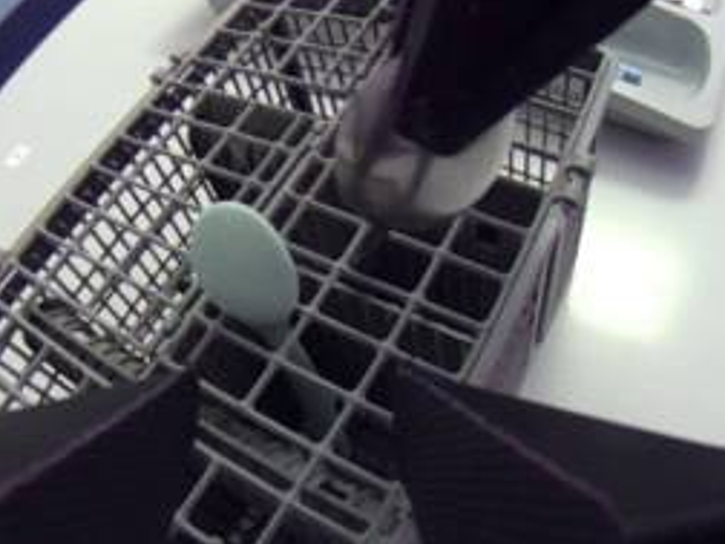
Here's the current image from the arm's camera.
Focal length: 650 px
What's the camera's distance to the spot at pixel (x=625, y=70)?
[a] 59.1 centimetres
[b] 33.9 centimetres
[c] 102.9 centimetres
b
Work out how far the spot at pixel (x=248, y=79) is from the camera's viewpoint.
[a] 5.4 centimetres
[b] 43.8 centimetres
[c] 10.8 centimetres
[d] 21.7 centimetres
d
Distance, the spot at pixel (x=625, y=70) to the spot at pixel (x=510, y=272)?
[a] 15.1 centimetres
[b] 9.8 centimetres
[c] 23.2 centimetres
c
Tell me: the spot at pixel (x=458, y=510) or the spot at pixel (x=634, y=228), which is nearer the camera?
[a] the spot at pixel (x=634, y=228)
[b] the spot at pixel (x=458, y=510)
b
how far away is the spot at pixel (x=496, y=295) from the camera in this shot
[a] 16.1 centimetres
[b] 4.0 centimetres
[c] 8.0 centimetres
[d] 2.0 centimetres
a
